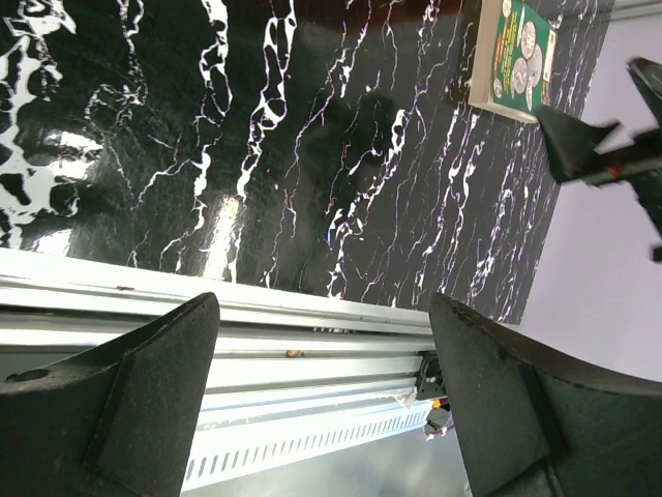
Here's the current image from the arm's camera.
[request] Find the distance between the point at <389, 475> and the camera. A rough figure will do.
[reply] 56 cm.
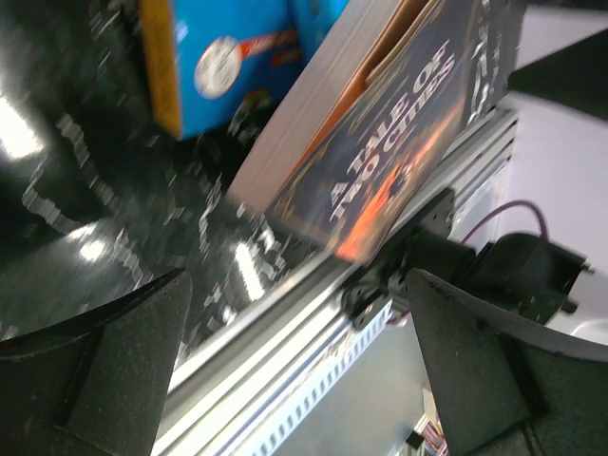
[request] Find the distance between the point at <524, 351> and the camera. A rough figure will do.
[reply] 7 cm.
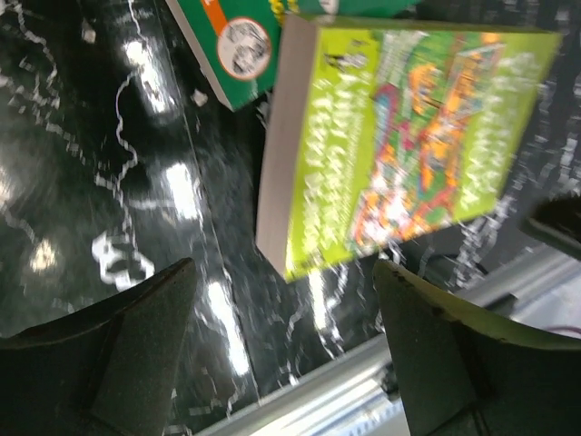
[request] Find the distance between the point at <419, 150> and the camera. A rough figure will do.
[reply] 21 cm.
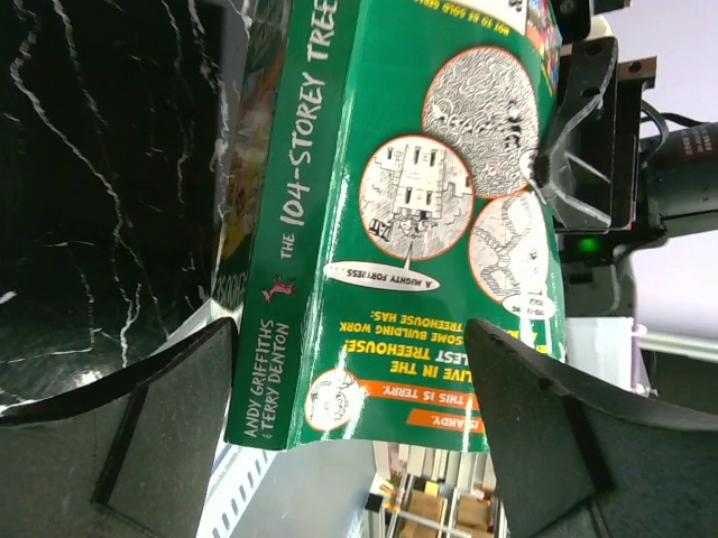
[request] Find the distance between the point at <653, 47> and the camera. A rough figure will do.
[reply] 58 cm.
